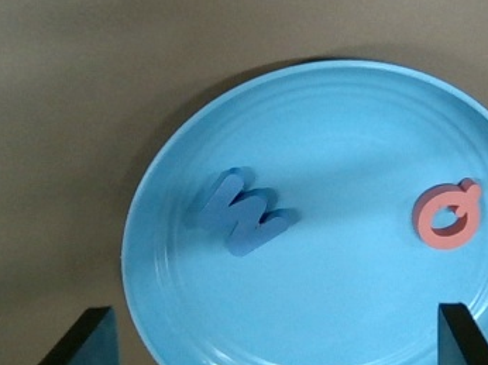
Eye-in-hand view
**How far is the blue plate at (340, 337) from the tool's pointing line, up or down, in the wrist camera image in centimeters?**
Offset is 7.3 centimetres down.

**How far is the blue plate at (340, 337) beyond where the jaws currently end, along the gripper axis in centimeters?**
About 11.7 centimetres.

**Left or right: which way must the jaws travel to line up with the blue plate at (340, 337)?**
Right, that's it.

